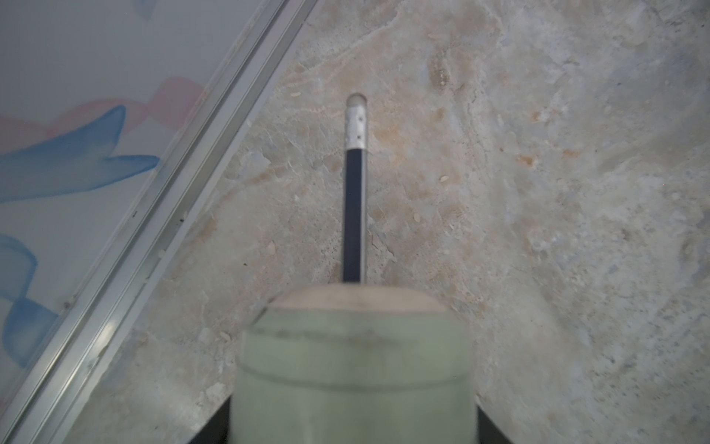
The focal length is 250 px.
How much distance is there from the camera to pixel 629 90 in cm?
15.2

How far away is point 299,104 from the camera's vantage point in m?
0.149

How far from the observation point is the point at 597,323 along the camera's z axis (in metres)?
0.127

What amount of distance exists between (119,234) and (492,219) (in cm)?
25.1

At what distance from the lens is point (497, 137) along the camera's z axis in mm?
145

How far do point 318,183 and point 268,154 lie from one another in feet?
0.111

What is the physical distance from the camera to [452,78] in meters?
0.153

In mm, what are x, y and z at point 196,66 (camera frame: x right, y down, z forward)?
(-114, -111, 185)

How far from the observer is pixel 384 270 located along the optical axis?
131mm

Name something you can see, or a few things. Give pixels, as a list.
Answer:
- green pencil sharpener (352, 365)
- black pencil (354, 212)
- metal wall rail (153, 230)

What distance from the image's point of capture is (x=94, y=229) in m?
0.167

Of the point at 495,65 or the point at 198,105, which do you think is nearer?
the point at 495,65

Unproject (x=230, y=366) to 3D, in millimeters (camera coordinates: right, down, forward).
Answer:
(-59, 65, 123)

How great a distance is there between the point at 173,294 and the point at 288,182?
8.1cm

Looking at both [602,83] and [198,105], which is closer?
[602,83]

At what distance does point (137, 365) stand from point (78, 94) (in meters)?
0.135

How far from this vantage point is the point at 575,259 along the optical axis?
0.436 feet
